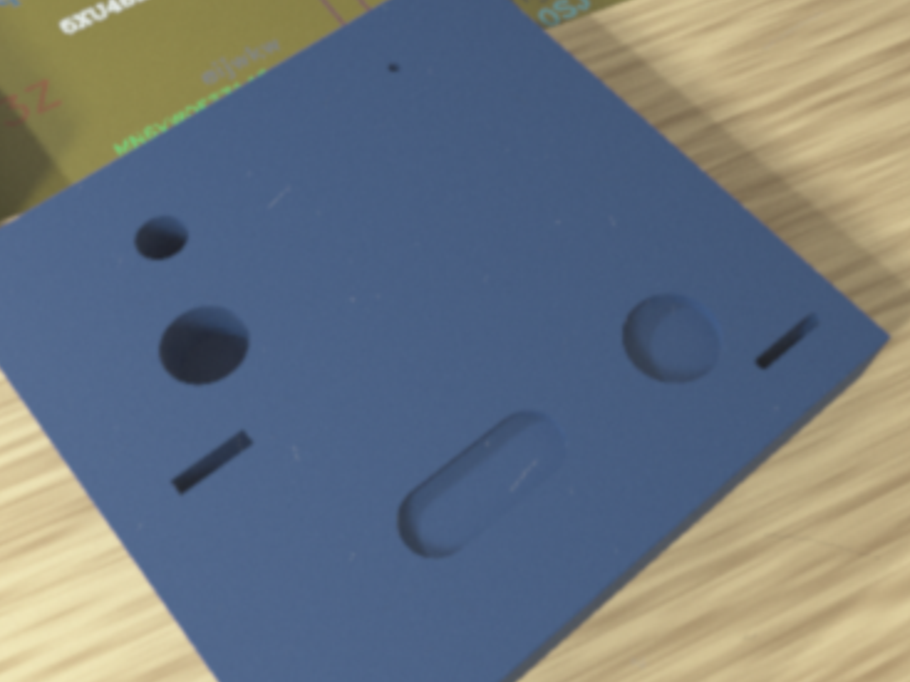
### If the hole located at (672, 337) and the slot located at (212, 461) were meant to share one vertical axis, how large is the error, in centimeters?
13.4 cm

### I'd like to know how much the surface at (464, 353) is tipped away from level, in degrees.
0°

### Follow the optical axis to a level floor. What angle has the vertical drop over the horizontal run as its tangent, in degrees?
62°

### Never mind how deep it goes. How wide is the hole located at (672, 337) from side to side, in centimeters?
3.0 cm

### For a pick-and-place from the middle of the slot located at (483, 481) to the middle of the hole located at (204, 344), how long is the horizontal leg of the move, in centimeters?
9.1 cm

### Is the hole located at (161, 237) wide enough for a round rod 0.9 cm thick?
Yes

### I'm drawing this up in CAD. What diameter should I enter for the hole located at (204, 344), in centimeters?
2.6 cm

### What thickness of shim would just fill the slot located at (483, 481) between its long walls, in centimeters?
2.1 cm

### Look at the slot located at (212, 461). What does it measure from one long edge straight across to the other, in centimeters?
0.6 cm

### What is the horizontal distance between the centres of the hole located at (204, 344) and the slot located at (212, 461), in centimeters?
3.7 cm

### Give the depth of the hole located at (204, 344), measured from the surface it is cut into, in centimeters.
1.8 cm

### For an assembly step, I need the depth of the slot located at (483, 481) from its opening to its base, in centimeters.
0.3 cm

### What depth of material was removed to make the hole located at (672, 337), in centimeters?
0.5 cm

